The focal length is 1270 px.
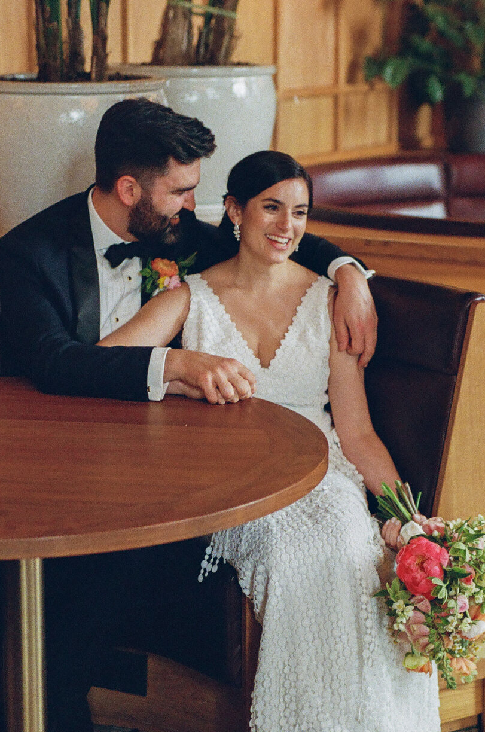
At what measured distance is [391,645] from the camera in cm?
246

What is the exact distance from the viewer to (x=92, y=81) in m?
3.24

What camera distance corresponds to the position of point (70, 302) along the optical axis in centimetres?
277

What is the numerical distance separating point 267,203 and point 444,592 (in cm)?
92

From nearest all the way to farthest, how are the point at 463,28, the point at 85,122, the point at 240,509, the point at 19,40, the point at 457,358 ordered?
the point at 240,509 < the point at 457,358 < the point at 85,122 < the point at 19,40 < the point at 463,28

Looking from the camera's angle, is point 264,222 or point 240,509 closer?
point 240,509

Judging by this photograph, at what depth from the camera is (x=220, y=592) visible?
2.52 metres

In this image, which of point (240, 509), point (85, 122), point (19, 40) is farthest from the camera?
point (19, 40)

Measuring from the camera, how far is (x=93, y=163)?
314 cm

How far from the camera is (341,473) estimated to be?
270 centimetres

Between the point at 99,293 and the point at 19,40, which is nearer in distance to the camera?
the point at 99,293

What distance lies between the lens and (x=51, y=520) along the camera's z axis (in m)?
1.75

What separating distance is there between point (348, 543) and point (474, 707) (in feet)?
2.21

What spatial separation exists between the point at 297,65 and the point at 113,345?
4.31 m

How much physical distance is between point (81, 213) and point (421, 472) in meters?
0.93

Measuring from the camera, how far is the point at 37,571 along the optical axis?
216 centimetres

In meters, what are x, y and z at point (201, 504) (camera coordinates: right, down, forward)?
(-0.06, 0.20, 1.82)

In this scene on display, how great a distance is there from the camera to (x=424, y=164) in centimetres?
555

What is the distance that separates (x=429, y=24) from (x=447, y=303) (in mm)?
5058

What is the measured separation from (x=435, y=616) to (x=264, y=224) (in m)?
0.92

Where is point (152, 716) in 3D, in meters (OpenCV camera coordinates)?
(-0.20, 0.78, 2.82)

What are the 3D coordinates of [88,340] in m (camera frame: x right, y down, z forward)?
(-0.34, -0.06, 2.79)

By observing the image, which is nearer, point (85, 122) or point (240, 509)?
point (240, 509)
